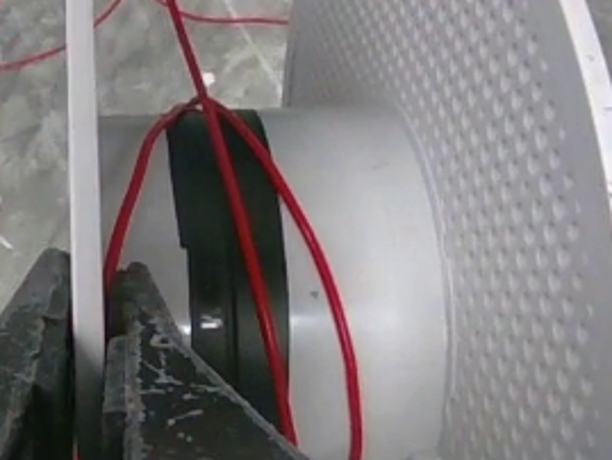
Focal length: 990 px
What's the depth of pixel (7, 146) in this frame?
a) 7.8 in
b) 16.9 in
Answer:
b
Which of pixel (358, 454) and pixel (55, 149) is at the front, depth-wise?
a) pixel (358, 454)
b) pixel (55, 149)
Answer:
a
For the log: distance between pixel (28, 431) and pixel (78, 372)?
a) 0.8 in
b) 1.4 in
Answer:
a
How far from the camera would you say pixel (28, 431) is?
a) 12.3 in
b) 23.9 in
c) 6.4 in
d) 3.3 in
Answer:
d
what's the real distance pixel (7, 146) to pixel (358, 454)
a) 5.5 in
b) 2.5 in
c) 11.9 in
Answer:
c
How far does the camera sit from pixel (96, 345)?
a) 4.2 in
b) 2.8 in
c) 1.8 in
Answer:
a
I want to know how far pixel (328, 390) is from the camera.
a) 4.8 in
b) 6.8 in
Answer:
b
